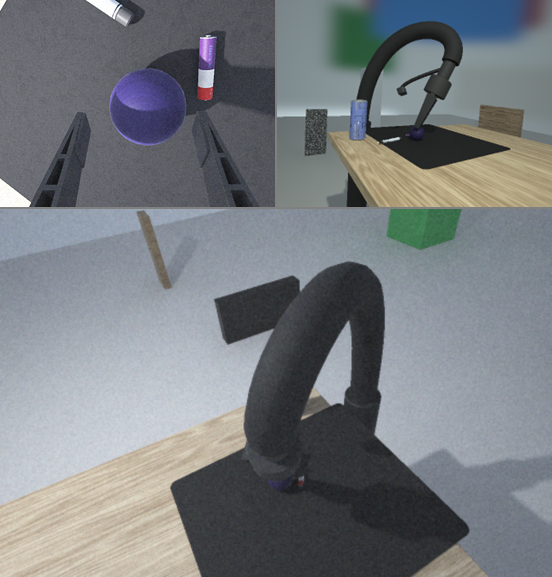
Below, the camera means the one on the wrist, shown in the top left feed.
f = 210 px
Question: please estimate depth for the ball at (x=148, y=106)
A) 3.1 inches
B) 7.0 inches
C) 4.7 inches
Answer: C) 4.7 inches

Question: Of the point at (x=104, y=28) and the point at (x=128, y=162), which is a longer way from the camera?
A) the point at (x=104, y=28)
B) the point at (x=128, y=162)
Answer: B) the point at (x=128, y=162)

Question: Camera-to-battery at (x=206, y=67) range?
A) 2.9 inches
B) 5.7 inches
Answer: B) 5.7 inches

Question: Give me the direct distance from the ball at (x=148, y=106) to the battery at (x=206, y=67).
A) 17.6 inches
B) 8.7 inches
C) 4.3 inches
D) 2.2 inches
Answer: D) 2.2 inches

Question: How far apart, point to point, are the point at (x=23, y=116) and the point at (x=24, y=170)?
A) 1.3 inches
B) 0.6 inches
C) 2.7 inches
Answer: C) 2.7 inches

